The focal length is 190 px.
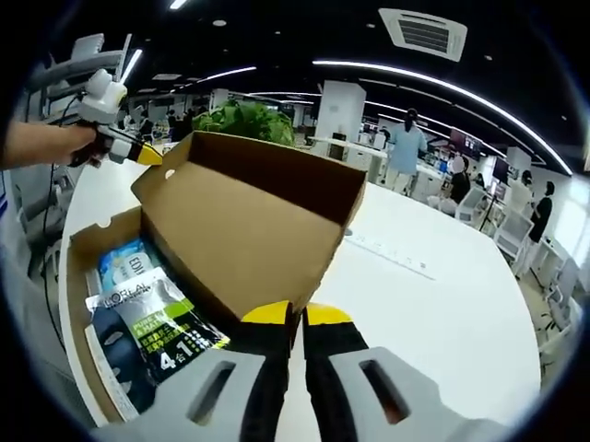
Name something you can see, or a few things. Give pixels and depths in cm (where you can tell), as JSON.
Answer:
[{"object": "lid", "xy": [248, 230], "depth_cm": 19.4}, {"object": "open box", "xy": [82, 276]}]

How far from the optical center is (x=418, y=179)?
238.6 cm

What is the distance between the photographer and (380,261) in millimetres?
370

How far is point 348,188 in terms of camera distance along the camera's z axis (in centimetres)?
19.0

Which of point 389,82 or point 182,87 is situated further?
point 182,87

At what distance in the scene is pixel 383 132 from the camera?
4760mm

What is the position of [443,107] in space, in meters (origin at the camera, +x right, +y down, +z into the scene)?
(4.009, -3.000, 3.474)

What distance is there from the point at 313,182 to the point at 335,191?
2.5 centimetres

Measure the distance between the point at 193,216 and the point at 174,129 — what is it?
3330 millimetres

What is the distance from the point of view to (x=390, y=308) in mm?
263

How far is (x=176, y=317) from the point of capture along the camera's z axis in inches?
5.67

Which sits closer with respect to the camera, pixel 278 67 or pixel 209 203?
pixel 209 203

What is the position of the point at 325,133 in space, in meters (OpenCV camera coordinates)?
(0.864, -2.433, 5.241)

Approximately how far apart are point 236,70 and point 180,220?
592.5 centimetres

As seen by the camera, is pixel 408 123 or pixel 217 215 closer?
pixel 217 215

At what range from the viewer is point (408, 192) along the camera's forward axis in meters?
2.54

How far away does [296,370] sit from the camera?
0.17 metres

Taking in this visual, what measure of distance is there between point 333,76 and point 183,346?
5995 mm
